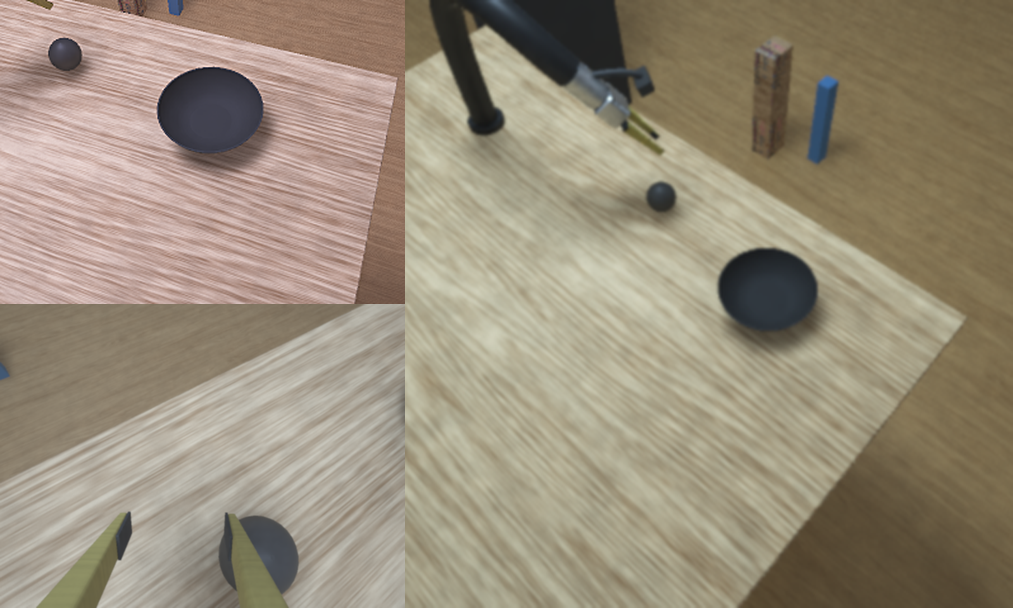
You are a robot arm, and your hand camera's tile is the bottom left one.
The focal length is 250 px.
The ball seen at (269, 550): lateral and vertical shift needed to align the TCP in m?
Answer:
0.064 right, then 0.045 down
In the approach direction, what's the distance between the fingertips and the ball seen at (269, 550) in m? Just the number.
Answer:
0.034
